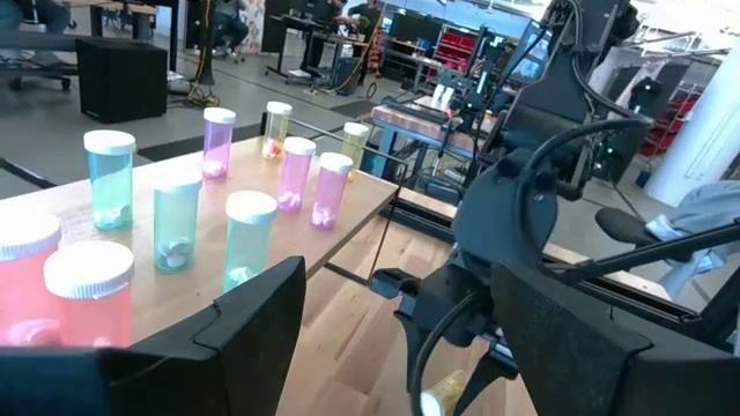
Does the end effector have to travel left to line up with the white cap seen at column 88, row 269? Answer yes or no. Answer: yes
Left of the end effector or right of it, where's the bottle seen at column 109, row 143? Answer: left
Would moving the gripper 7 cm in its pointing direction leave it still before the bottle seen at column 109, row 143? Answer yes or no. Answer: yes
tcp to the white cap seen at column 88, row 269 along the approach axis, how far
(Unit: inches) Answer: roughly 0.8 in
